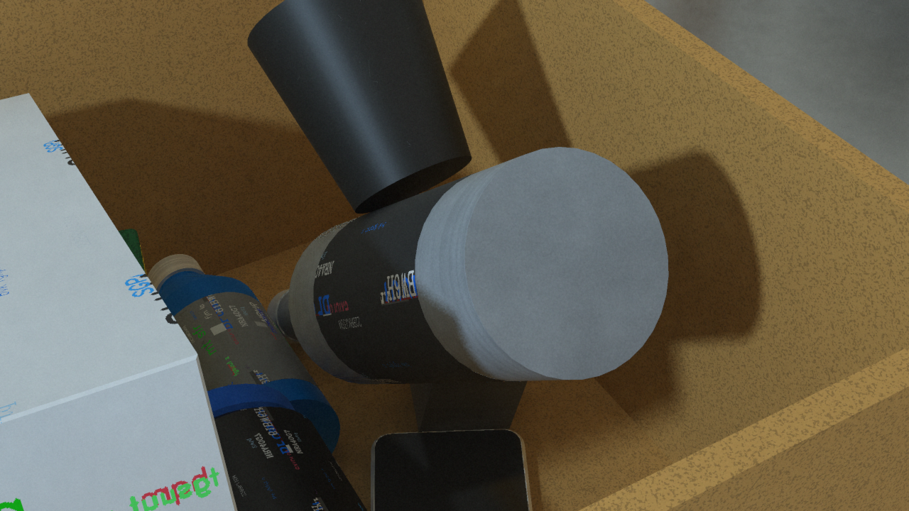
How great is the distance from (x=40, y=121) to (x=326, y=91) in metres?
0.124

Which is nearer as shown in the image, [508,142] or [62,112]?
[62,112]

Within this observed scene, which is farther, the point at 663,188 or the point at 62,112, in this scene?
the point at 62,112

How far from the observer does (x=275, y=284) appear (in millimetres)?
707

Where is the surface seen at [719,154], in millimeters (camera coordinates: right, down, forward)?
(105, -40, 489)

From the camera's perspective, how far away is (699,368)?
1.823ft

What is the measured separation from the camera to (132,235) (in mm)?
547

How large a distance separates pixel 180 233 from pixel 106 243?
31.5 centimetres

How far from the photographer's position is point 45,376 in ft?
0.973

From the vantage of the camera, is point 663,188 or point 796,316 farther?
point 663,188

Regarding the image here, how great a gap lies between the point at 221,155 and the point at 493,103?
0.493 ft

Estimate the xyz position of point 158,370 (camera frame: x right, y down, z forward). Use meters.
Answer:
(-0.070, 0.027, 0.292)

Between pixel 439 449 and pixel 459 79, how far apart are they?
0.204m

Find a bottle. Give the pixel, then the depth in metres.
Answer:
(486, 279), 0.386 metres

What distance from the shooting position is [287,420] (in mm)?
511

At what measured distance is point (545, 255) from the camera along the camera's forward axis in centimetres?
39.6

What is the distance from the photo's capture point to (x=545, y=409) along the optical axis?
634 mm

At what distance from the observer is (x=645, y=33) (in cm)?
50.5
